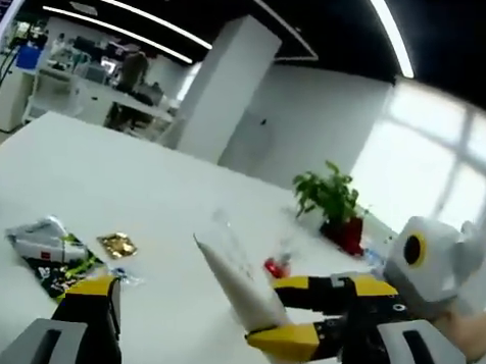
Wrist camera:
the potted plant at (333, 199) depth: 1.0 m
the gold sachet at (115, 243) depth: 0.3 m
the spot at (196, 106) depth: 2.8 m
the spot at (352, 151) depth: 2.5 m
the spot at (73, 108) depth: 1.5 m
